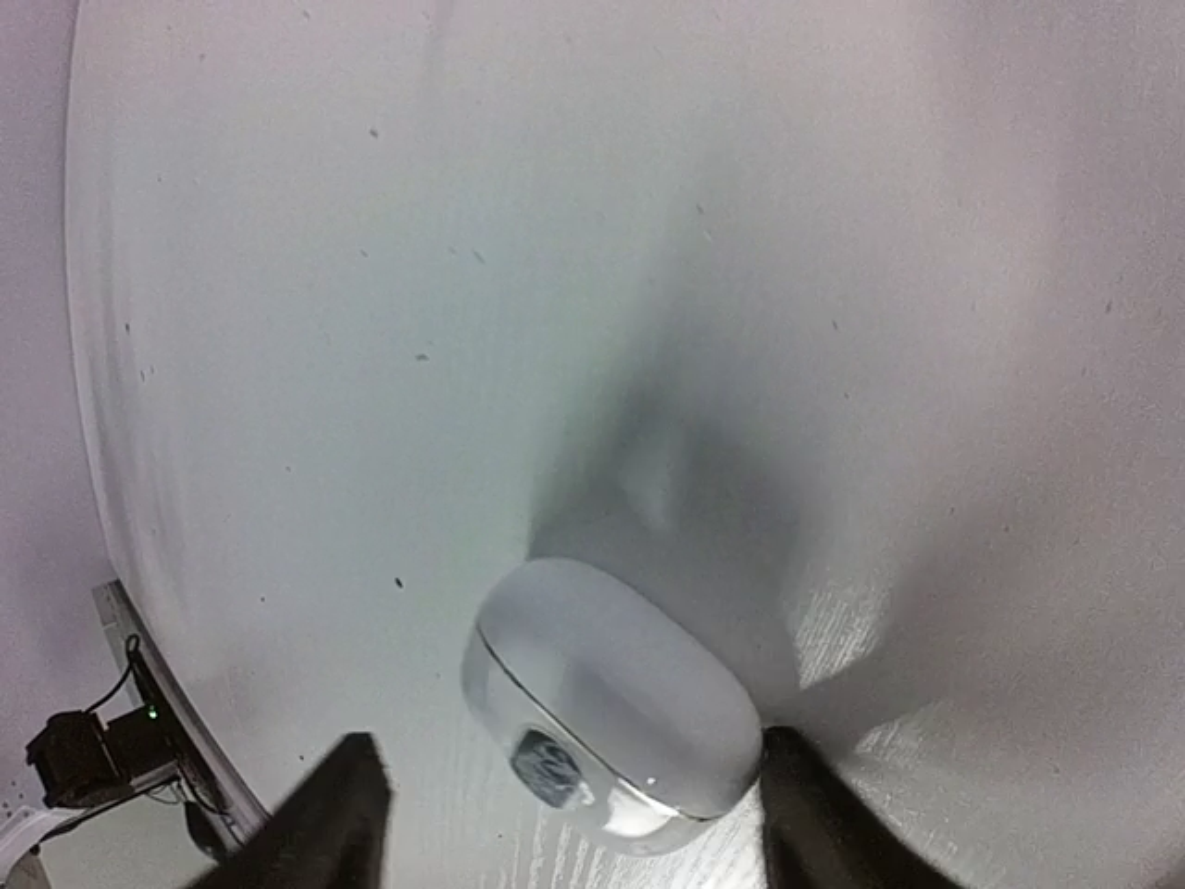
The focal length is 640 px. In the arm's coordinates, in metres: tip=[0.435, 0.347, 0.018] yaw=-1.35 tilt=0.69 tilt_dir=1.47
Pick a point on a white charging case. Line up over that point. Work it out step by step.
White charging case: pixel (619, 721)
Going straight down, the gripper lands at: (575, 770)
Gap right in the image ≈ 0.010 m
Gap up in the image ≈ 0.016 m
Image right, in the arm's axes = (cos(yaw), sin(yaw)) = (cos(-1.35), sin(-1.35)) = (0.219, -0.976)
Image up, in the arm's axes = (-sin(yaw), cos(yaw)) = (0.976, 0.219)
Move = gap right * image right + gap up * image up = 0.010 * (0.219, -0.976) + 0.016 * (0.976, 0.219) = (0.018, -0.006) m
Goal = tip + move = (0.435, 0.347) + (0.018, -0.006) = (0.453, 0.341) m
Distance to move = sqrt(0.018^2 + (-0.006)^2) = 0.019 m
Lined up before moving (within 0.02 m)? 0.019 < 0.02, so yes
